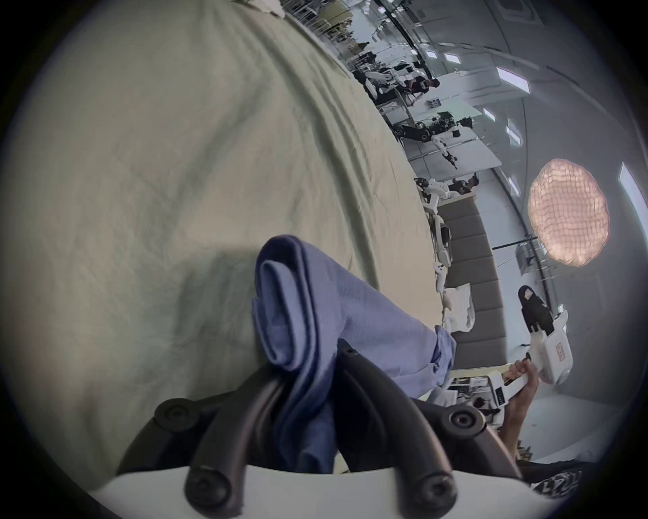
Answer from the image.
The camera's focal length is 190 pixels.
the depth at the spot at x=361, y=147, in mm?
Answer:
285 millimeters
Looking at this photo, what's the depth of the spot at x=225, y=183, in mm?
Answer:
93 millimeters
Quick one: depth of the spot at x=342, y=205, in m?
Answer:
0.187 meters
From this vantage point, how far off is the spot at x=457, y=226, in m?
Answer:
1.076 meters
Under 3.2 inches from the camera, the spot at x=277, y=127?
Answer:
No
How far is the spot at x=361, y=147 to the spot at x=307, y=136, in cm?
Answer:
16.2 centimeters
